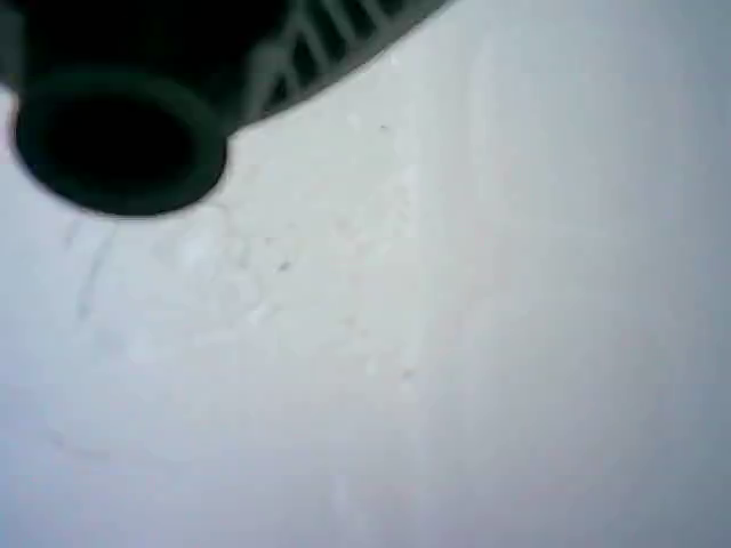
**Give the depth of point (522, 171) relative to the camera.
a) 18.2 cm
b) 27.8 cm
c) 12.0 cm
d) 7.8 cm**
b

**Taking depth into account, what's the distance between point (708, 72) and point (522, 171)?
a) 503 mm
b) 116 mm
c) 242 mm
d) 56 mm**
b

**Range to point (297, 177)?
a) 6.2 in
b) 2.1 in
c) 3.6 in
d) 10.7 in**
d

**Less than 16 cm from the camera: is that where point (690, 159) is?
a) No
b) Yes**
a

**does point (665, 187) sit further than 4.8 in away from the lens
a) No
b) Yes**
b

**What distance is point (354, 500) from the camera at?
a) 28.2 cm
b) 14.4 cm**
a

